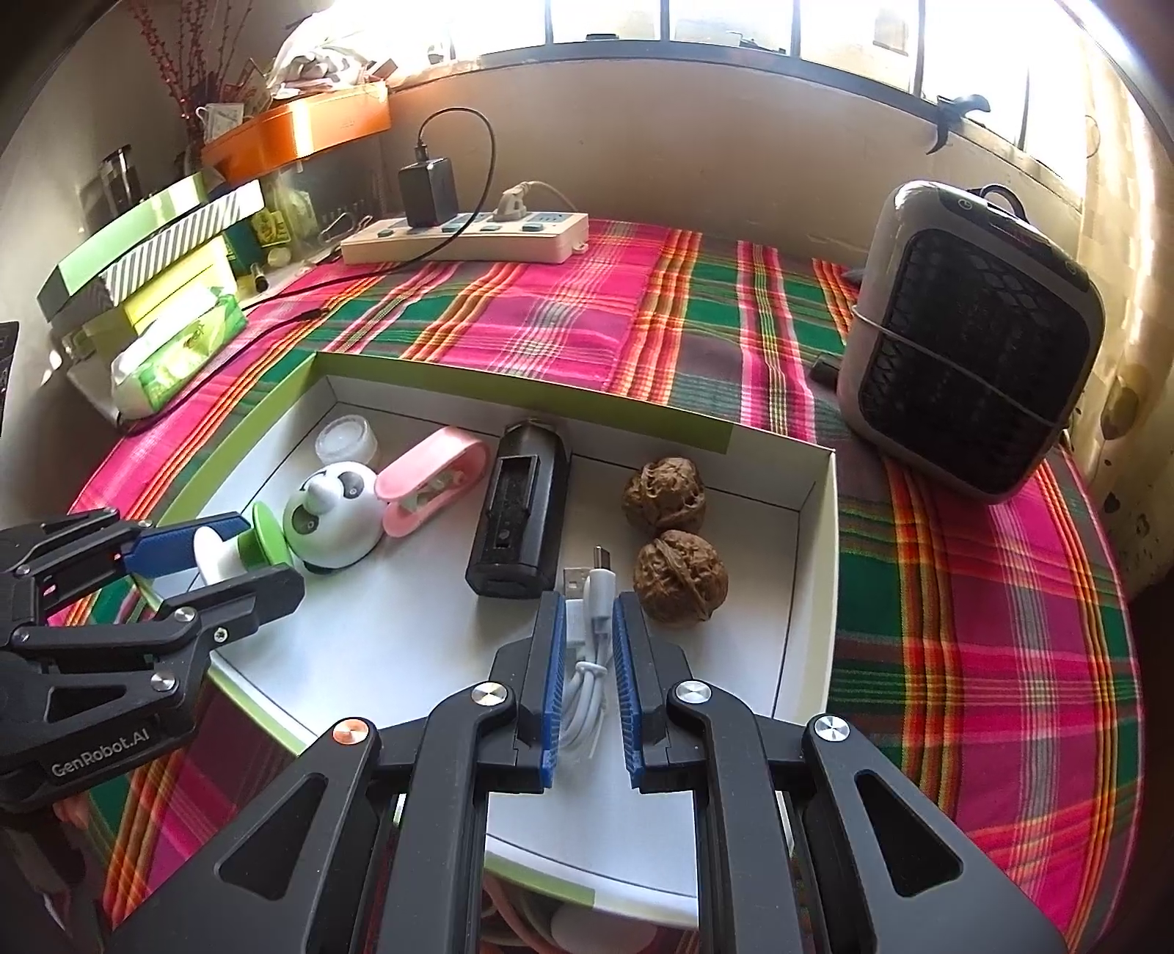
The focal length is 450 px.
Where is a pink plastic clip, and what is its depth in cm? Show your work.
Location: (450, 459)
Edges: (408, 451), (447, 504)
Span in pixels = sqrt((447 - 408)^2 + (504 - 451)^2) = 66 px
Physical span: about 2.5 cm
Distance = focal length * physical span / span in pixels = 450 * 2.5 / 66 = 17.0 cm
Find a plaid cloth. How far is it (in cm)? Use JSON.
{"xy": [943, 680], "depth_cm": 11.6}
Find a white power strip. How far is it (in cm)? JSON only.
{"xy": [540, 236], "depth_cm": 31.8}
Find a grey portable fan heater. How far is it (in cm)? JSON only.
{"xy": [927, 398], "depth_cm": 15.0}
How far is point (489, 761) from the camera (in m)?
0.07
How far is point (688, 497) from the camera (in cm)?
14.3
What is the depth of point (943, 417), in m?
0.15
